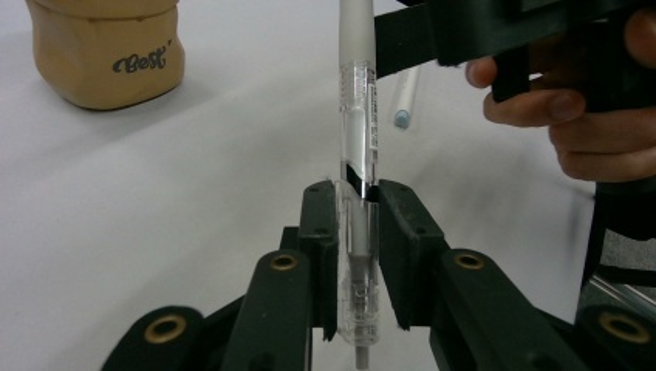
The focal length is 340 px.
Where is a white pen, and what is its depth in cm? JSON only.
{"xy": [358, 110], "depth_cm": 8.7}
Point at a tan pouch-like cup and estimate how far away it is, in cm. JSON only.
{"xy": [107, 47], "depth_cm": 18.4}
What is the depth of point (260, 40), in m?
0.321
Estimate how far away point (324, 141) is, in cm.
24.6
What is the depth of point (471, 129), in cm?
30.7
